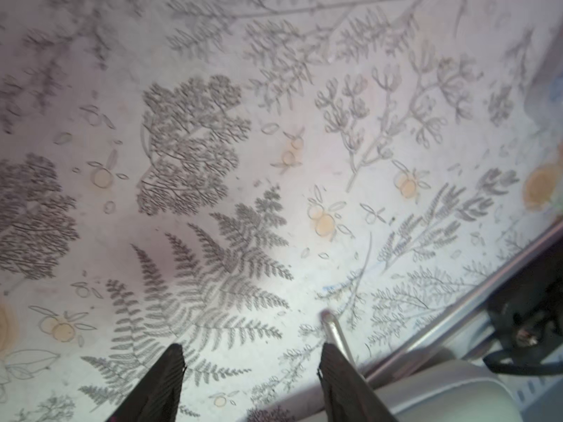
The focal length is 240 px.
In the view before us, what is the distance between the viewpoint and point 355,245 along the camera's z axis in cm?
15.4

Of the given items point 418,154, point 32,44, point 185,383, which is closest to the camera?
point 32,44

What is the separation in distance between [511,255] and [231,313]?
20.6cm

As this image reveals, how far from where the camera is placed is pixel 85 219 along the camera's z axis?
107mm

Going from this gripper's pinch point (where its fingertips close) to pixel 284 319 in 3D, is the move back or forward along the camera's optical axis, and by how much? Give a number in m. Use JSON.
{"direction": "forward", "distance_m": 0.057}

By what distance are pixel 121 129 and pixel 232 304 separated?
0.105 metres

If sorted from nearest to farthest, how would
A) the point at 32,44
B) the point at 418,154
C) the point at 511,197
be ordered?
the point at 32,44 → the point at 418,154 → the point at 511,197

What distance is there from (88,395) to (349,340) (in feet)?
0.540

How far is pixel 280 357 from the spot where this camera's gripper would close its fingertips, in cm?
7.1

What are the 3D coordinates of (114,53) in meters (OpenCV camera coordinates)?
(-0.076, -0.067, 0.102)

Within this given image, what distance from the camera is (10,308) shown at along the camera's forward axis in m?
0.102

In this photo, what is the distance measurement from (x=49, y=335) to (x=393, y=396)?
20.7 centimetres

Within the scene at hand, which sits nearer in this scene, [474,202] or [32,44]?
[32,44]

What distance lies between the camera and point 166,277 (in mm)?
123

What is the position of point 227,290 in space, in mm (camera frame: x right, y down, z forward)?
(-32, 44, 135)

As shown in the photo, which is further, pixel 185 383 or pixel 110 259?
pixel 185 383

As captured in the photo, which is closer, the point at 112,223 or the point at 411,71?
the point at 112,223

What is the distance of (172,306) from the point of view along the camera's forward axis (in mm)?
126

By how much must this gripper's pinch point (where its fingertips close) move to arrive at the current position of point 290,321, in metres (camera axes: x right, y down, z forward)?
(0.017, 0.011, 0.059)

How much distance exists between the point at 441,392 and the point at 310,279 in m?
0.106

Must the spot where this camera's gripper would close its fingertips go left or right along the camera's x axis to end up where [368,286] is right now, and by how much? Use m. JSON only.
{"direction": "right", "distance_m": 0.068}

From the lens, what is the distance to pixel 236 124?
0.122m

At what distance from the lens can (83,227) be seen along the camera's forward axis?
10.8 cm

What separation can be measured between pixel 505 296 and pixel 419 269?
72 mm

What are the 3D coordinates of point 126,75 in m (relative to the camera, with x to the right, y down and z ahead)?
(-0.072, -0.059, 0.104)

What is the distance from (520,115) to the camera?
0.173 m

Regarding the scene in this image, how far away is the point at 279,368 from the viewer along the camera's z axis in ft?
0.502
